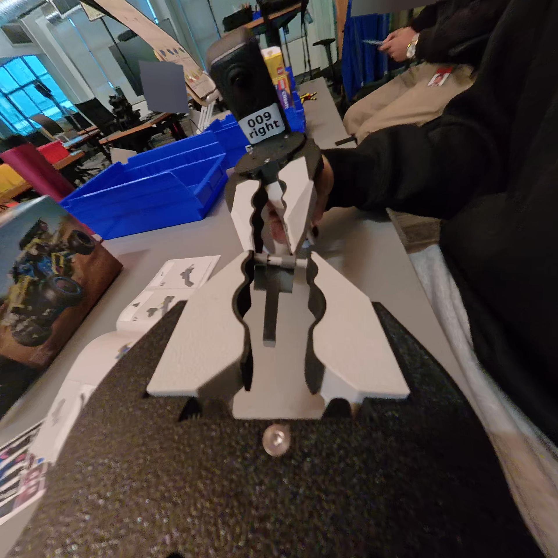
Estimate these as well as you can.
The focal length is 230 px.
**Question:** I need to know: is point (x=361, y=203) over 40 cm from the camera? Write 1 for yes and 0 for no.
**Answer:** 0

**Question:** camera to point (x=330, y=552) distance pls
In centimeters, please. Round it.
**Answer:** Along the camera's viewing axis, point (x=330, y=552) is 4 cm out.

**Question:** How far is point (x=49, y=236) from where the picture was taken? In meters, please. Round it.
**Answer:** In this image, the depth of point (x=49, y=236) is roughly 0.32 m.

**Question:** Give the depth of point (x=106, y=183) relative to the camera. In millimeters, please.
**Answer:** The range from the camera to point (x=106, y=183) is 558 mm.

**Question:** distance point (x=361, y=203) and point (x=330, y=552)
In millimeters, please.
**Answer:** Straight-line distance, point (x=361, y=203) to point (x=330, y=552): 321 mm.

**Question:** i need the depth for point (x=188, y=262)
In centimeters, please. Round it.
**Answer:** Seen from the camera, point (x=188, y=262) lies at a depth of 37 cm.

